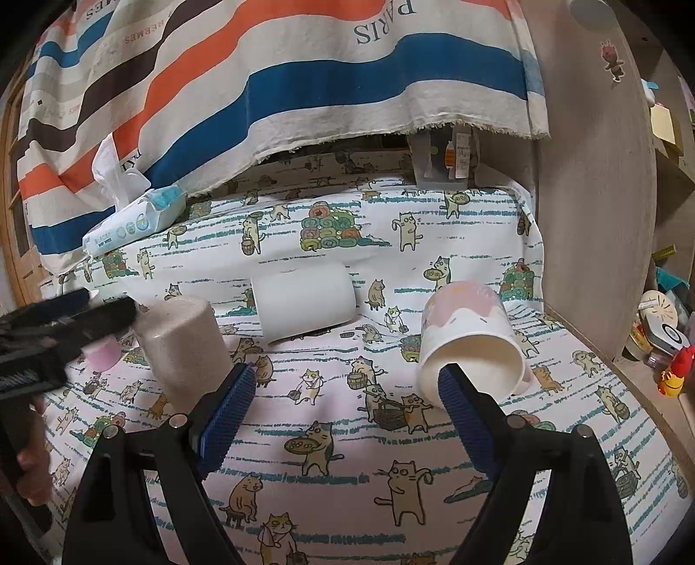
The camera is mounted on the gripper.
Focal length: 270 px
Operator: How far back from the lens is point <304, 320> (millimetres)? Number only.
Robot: 289
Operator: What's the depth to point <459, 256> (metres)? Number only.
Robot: 0.339
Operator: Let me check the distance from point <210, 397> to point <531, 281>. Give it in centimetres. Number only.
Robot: 42.0
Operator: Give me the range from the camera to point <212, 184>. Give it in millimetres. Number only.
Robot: 365
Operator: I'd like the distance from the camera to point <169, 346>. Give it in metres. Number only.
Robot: 0.154
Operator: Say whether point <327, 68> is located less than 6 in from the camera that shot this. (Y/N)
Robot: N
